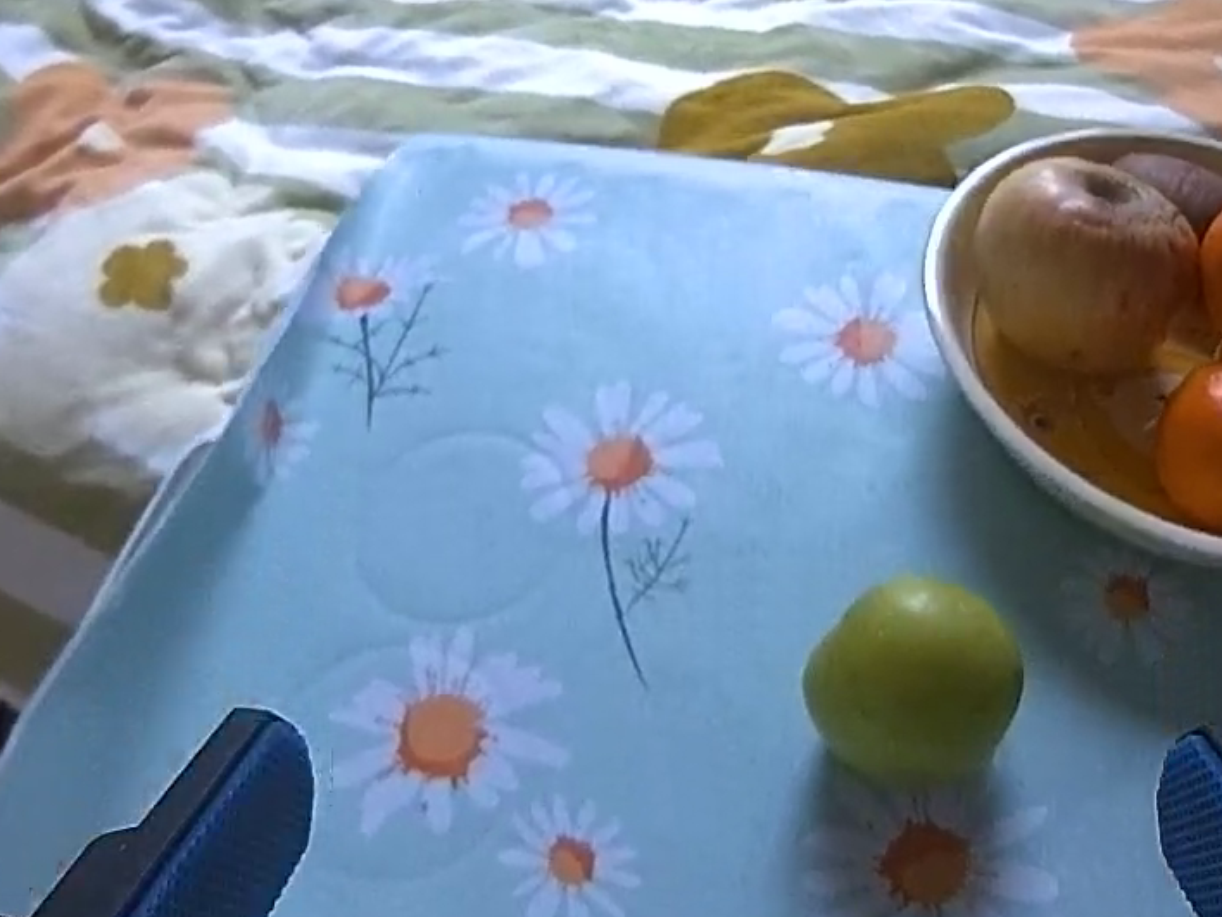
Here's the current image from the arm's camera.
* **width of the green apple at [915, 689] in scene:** 0.049 m
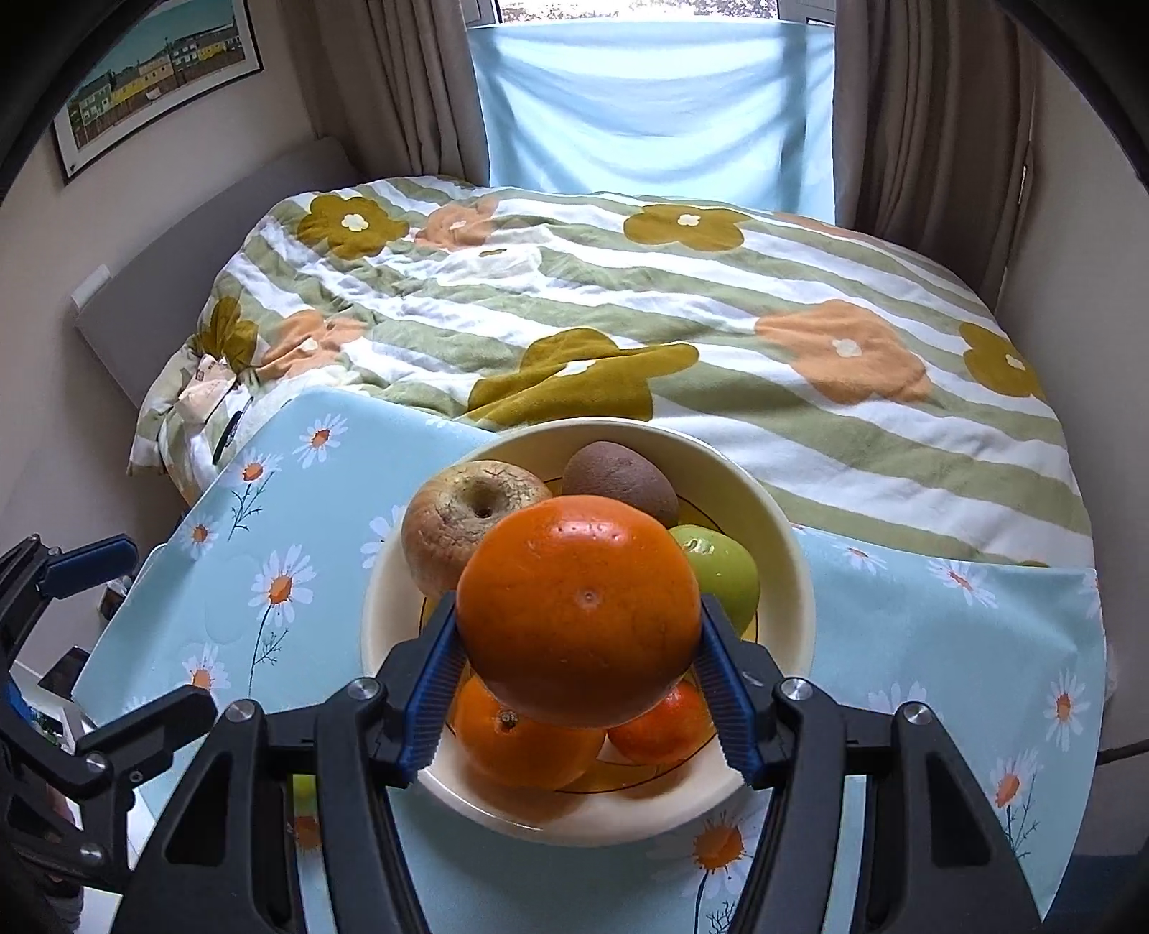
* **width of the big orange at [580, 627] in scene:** 0.056 m
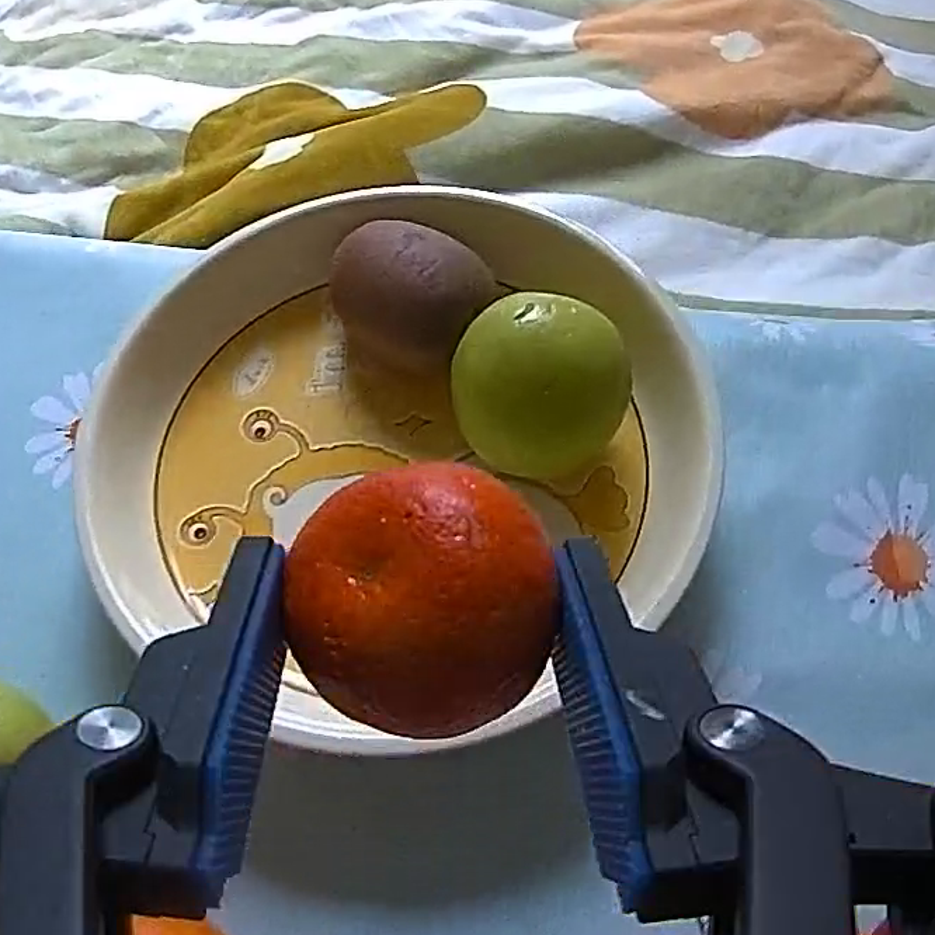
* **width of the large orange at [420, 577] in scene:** 0.034 m
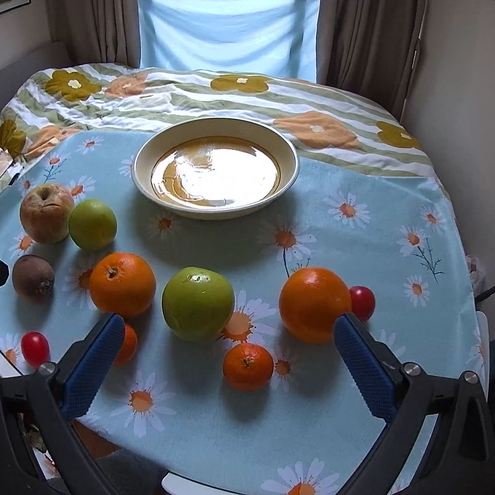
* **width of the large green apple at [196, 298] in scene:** 0.051 m
